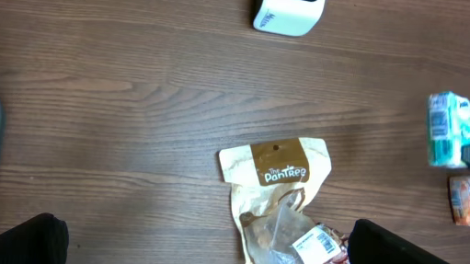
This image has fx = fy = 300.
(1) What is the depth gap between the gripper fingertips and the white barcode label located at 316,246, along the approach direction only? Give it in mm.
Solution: About 195 mm, forward only.
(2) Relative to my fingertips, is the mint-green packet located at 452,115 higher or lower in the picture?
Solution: The mint-green packet located at 452,115 is higher in the picture.
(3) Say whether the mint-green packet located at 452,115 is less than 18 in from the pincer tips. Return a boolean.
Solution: True
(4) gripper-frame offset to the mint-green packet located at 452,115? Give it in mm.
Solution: The hand-frame displacement from the fingertips to the mint-green packet located at 452,115 is 262 mm right, 54 mm down and 216 mm forward.
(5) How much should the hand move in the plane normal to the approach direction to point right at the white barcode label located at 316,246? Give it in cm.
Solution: The gripper should go 13.9 cm right and 22.3 cm down.
